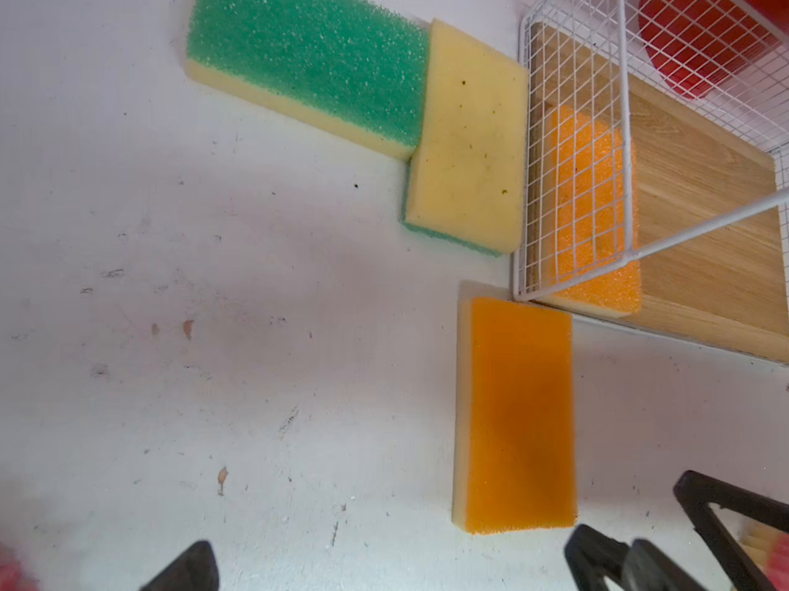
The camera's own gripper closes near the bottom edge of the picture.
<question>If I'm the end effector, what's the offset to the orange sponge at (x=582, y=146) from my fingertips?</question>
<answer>The move is 106 mm right, 68 mm up and 217 mm forward.</answer>
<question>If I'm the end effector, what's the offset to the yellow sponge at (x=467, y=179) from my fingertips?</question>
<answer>The move is 30 mm right, 54 mm up and 184 mm forward.</answer>
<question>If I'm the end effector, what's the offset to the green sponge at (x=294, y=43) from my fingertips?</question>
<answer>The move is 58 mm left, 115 mm up and 179 mm forward.</answer>
